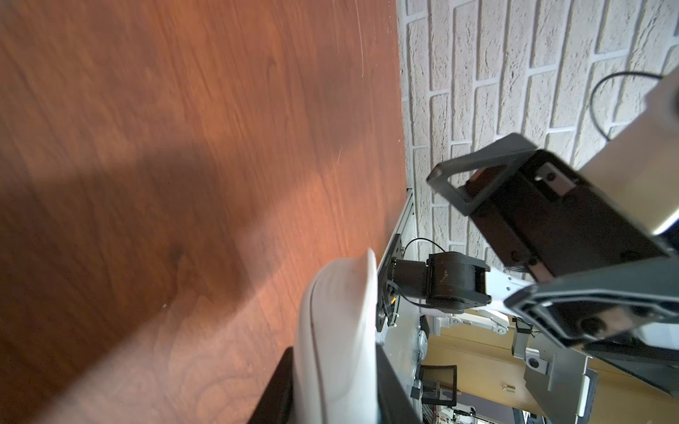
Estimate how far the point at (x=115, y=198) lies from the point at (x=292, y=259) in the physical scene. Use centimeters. 11.9 centimeters
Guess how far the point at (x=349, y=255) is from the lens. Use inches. I'd say 11.4 inches.
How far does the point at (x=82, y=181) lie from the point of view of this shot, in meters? Somewhere near 0.084 meters.
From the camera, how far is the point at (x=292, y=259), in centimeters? The depth is 19.2 centimeters.
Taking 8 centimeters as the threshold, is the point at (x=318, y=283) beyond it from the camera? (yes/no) yes
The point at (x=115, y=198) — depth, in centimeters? Looks like 9.2 centimeters.
